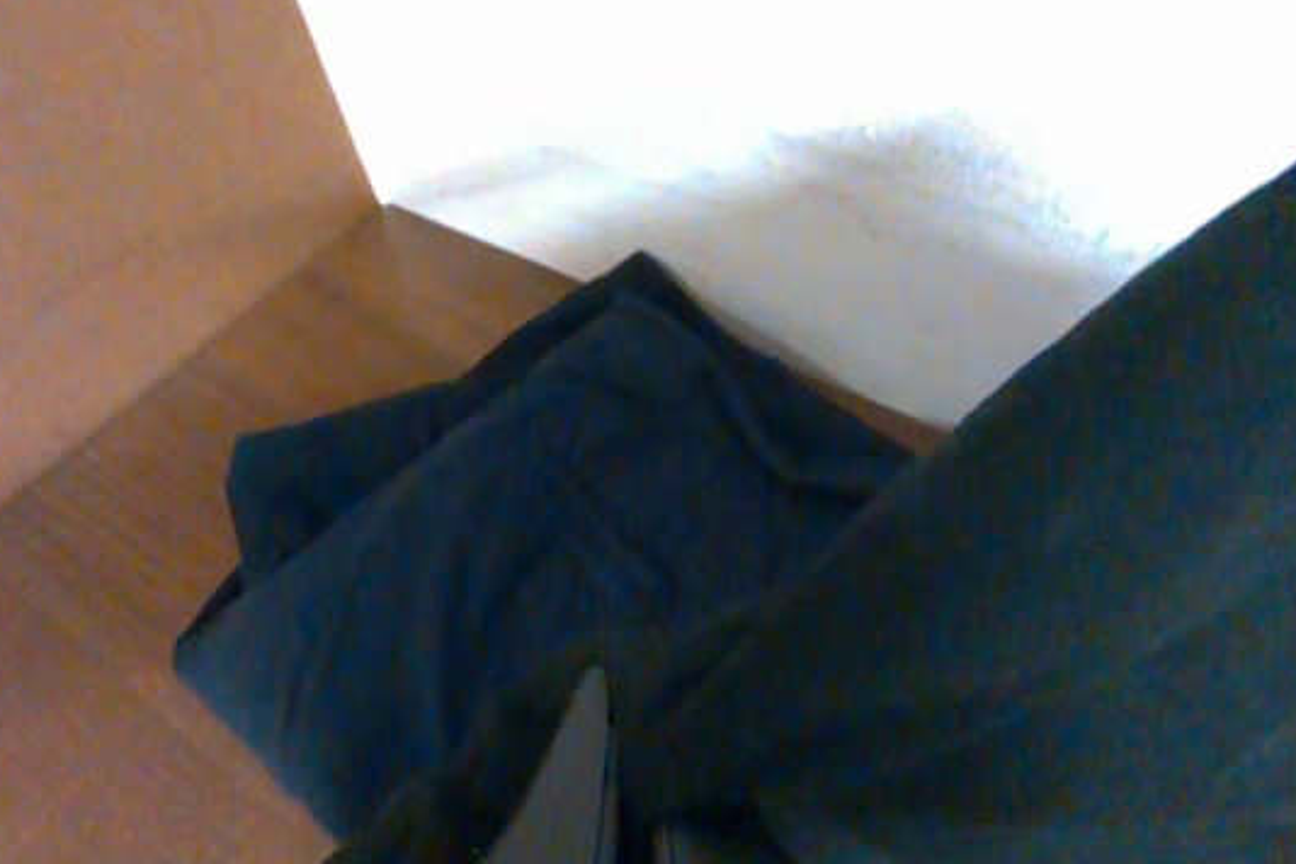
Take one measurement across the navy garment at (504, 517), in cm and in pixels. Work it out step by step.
Real span ≈ 29.4 cm
Opposite edges: (199, 693), (776, 361)
Apparent span = sqrt((776 - 199)^2 + (693 - 361)^2) = 666 px
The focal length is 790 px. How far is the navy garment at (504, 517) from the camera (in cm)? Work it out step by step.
Distance from the camera = focal length * real span / apparent span = 790 * 29.4 / 666 = 34.9 cm
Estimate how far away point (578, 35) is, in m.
0.346
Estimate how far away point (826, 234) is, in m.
0.345
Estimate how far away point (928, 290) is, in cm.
33.5
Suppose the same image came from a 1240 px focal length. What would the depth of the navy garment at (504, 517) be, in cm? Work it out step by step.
Distance from the camera = focal length * real span / apparent span = 1240 * 29.4 / 666 = 54.7 cm
